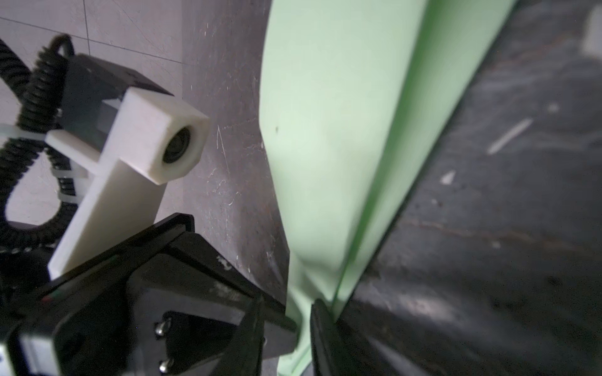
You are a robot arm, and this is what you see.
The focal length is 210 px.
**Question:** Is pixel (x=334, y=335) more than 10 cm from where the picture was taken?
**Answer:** No

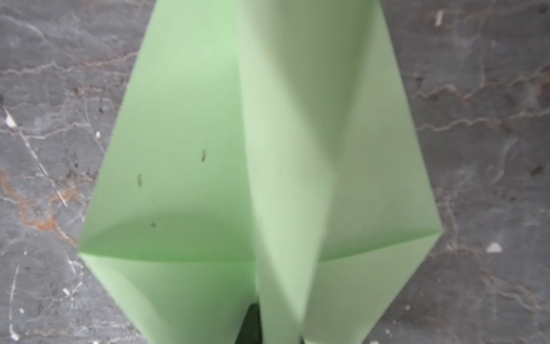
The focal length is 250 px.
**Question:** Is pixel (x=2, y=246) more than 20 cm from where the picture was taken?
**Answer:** No

